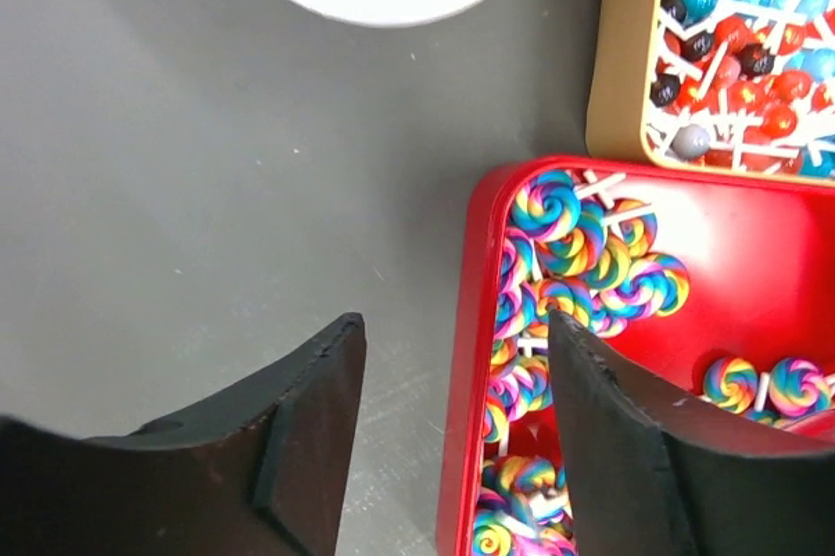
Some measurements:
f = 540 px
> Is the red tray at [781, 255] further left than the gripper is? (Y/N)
N
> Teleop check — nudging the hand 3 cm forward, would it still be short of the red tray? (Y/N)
Y
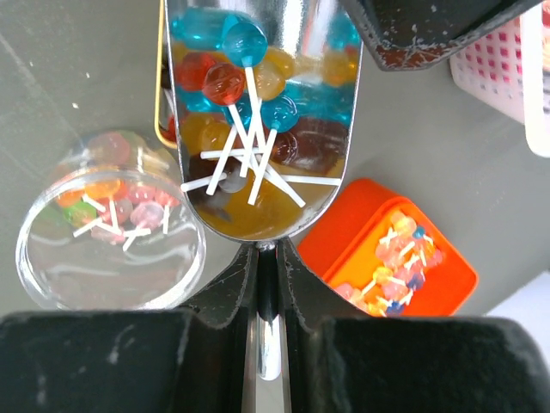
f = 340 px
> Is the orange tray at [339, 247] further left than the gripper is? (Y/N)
N
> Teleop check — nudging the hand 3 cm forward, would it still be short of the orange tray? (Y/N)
Y
